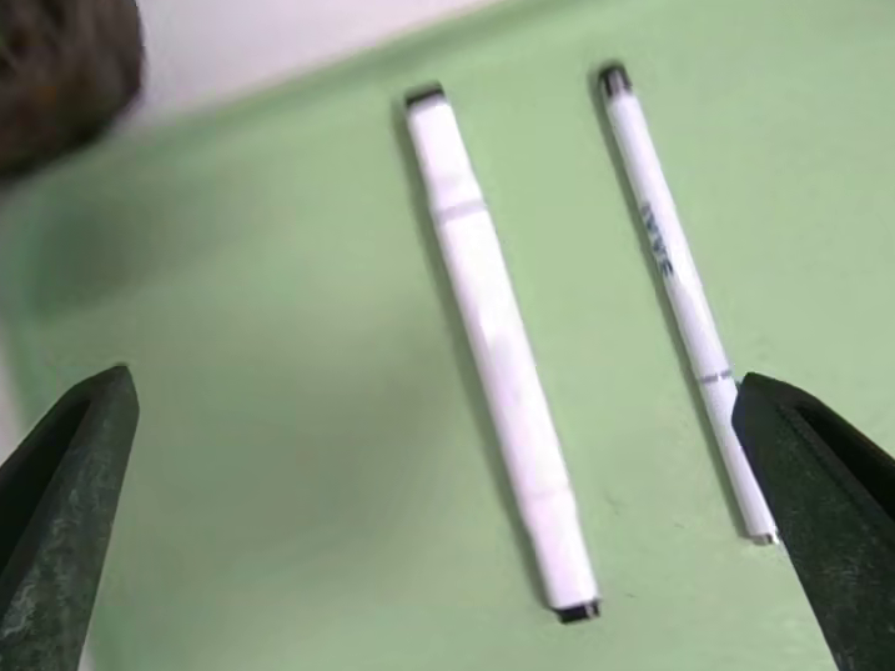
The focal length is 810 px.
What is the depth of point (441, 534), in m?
0.232
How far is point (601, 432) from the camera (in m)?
0.227
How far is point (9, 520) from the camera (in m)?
0.089
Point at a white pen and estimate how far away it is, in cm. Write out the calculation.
Position in the image: (478, 274)
Edge pixels: (423, 88), (581, 620)
Apparent size = √((581 - 423)² + (620 - 88)²) = 555 px
Actual size ≈ 15.3 cm
Depth = focal length × actual size / apparent size = 810 × 15.3 / 555 = 22.3 cm
